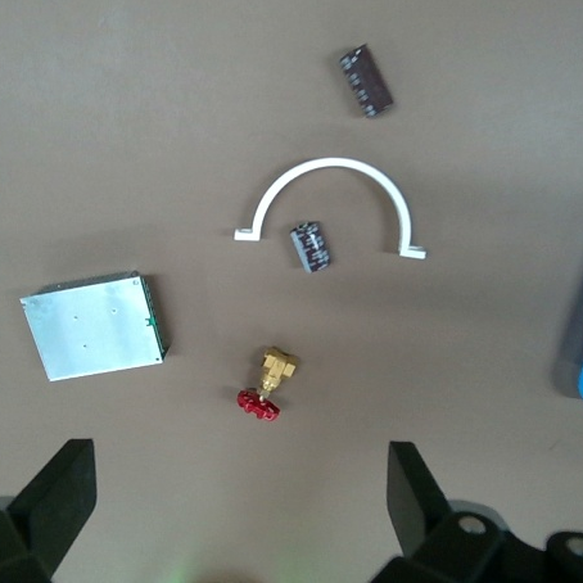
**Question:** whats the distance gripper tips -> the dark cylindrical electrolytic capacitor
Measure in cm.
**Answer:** approx. 40.3 cm

